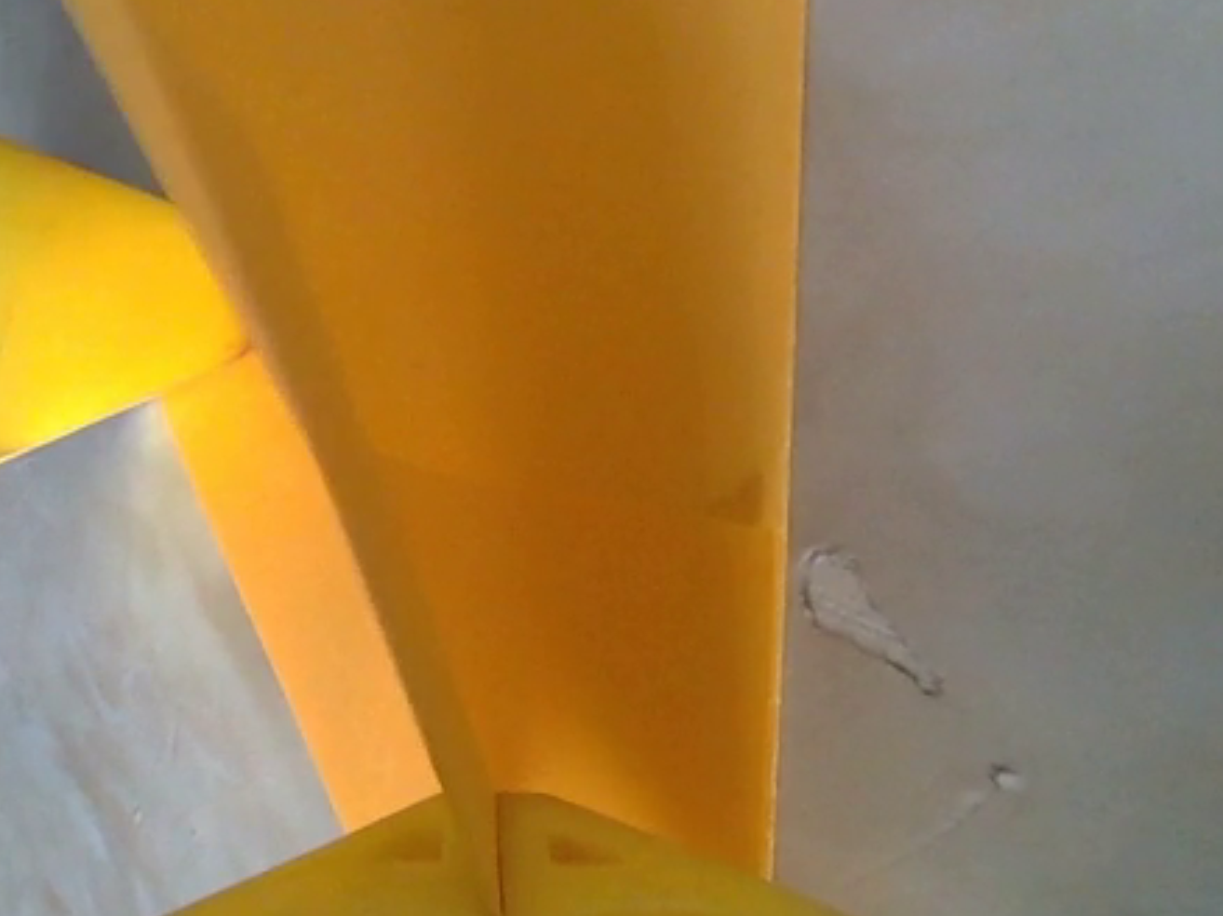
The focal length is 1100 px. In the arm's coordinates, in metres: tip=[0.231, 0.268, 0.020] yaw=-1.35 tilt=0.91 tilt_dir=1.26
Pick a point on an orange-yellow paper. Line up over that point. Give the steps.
Orange-yellow paper: pixel (562, 87)
Where the gripper would land: (580, 818)
Offset right in the image ≈ 0.000 m
Offset up in the image ≈ 0.066 m
Image right, in the arm's axes = (cos(yaw), sin(yaw)) = (cos(-1.35), sin(-1.35)) = (0.219, -0.976)
Image up, in the arm's axes = (-sin(yaw), cos(yaw)) = (0.976, 0.219)
Move = offset right · image right + offset up · image up = 0.000 · (0.219, -0.976) + 0.066 · (0.976, 0.219) = (0.064, 0.014) m
Goal = tip + move = (0.231, 0.268) + (0.064, 0.014) = (0.295, 0.282) m
Distance to move = √(0.064² + 0.014²) = 0.066 m
Lined up already (within 0.02 m)? 0.066 ≥ 0.02, so no
